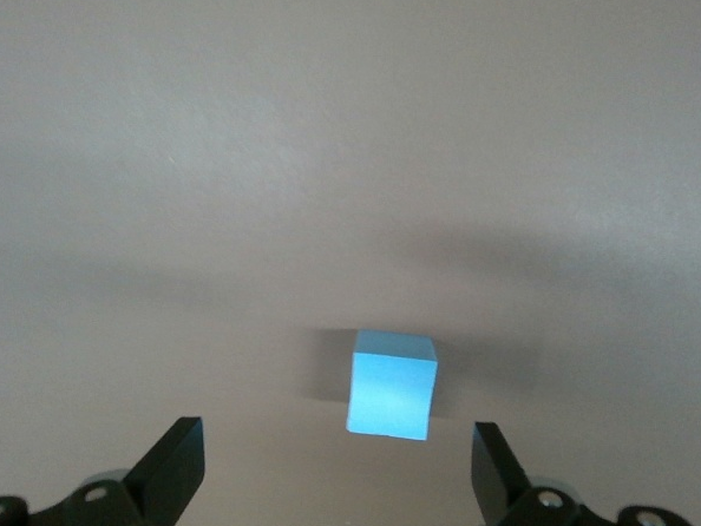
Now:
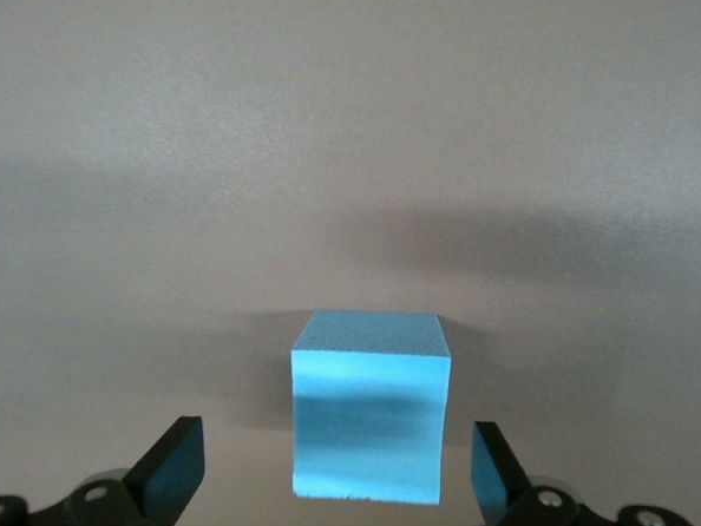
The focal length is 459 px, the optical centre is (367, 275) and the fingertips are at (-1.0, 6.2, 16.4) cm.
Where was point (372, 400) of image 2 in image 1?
[393, 382]
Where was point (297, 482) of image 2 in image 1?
[349, 425]
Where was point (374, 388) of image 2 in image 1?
[394, 377]
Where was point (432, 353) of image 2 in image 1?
[426, 359]
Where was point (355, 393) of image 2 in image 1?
[384, 379]
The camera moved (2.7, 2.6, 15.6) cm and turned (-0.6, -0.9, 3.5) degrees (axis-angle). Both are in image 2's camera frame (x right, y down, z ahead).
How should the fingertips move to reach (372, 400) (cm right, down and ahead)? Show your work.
Match in image 1: (393, 382)
Lens distortion: small, but the parallax is too slight for a reliable depth
Depth by eye ≈ 16.8 cm
Right of the camera = (x - centre x) · depth / focal length = (372 - 367) · 16.8 / 459 = 0.2 cm
Down from the camera = (y - centre y) · depth / focal length = (400 - 275) · 16.8 / 459 = 4.6 cm
From the fingertips = (right, down, depth) - fingertips = (0.2, 4.6, 16.8) - (-1.0, 6.2, 16.4) = (1.2, -1.6, 0.4) cm
Between the fingers? maybe
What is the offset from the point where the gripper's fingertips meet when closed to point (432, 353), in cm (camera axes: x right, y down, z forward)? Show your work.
Match in image 1: (426, 359)
Lens distortion: small
Without the rotation = (426, 359) rotated by (0.6, 0.9, -3.5) degrees = (438, 350)
Shift in x = 438 - 432 = 6 px, too small to triangulate
Depth by eye ≈ 16.8 cm
Right of the camera = (x - centre x) · depth / focal length = (432 - 367) · 16.8 / 459 = 2.4 cm
Down from the camera = (y - centre y) · depth / focal length = (353 - 275) · 16.8 / 459 = 2.9 cm
From the fingertips = (right, down, depth) - fingertips = (2.4, 2.9, 16.8) - (-1.0, 6.2, 16.4) = (3.4, -3.3, 0.4) cm
Between the fingers? no
